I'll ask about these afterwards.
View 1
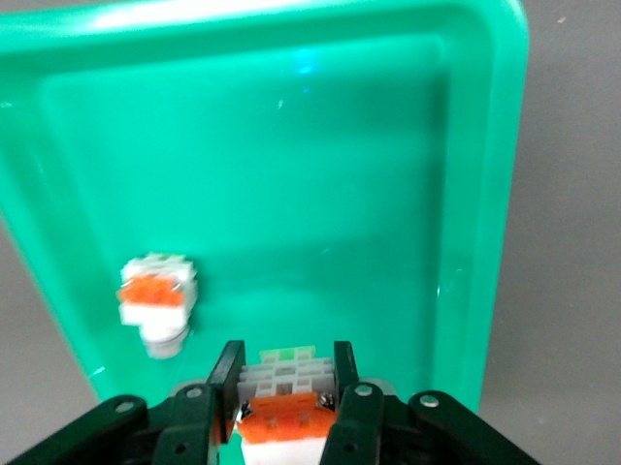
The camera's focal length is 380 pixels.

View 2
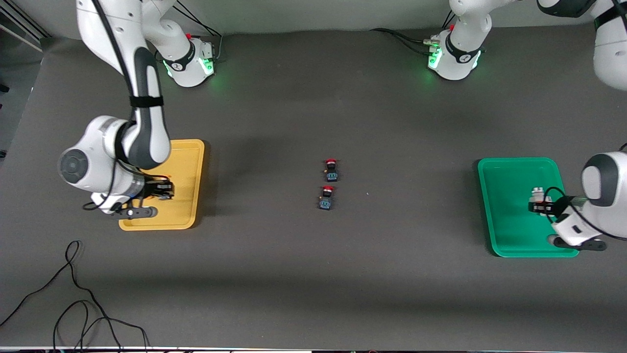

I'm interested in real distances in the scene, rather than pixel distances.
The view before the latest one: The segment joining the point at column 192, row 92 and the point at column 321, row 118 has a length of 69 mm.
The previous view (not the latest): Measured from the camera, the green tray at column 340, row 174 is 216 mm away.
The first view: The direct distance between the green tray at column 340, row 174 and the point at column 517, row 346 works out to 190 mm.
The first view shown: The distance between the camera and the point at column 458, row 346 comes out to 245 mm.
